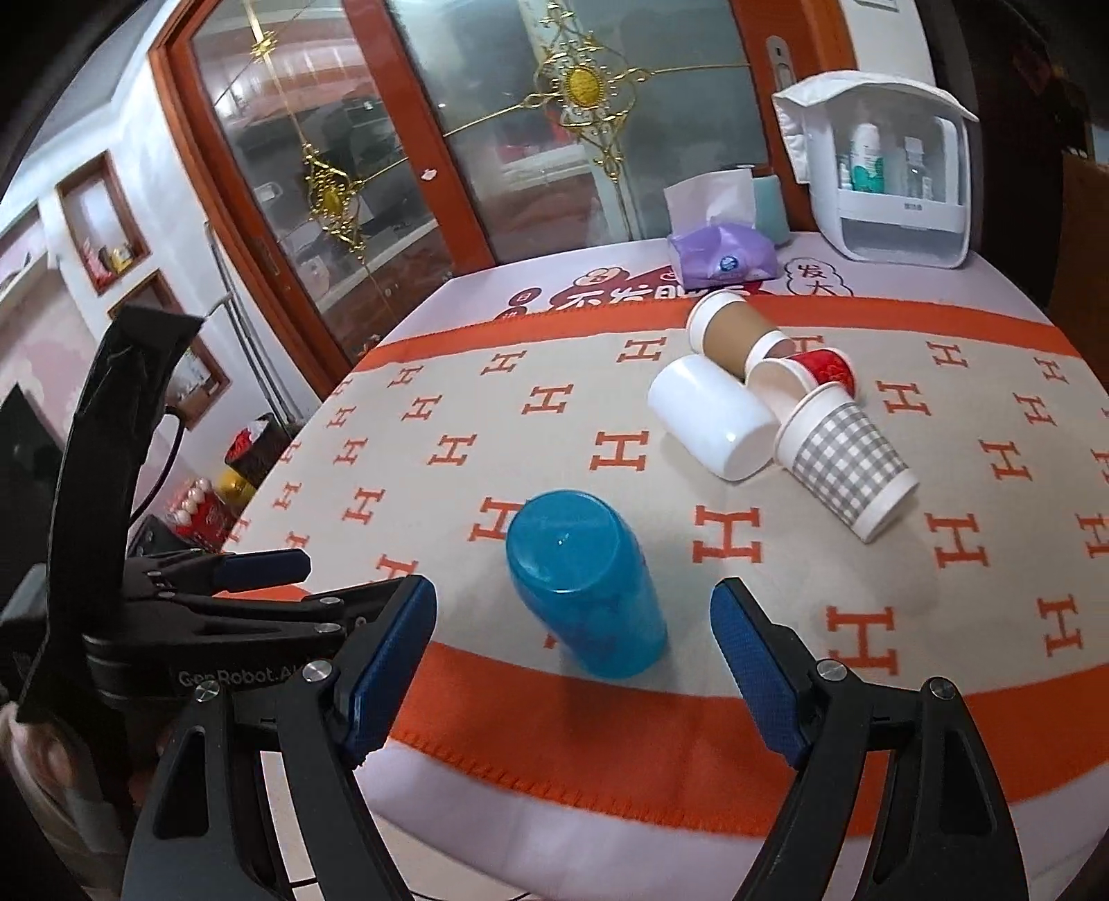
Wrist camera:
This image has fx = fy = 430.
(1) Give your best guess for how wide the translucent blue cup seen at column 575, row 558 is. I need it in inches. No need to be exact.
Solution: 2 inches
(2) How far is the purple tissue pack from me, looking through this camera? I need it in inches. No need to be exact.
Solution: 19 inches
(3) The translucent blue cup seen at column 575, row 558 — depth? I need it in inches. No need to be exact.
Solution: 7 inches
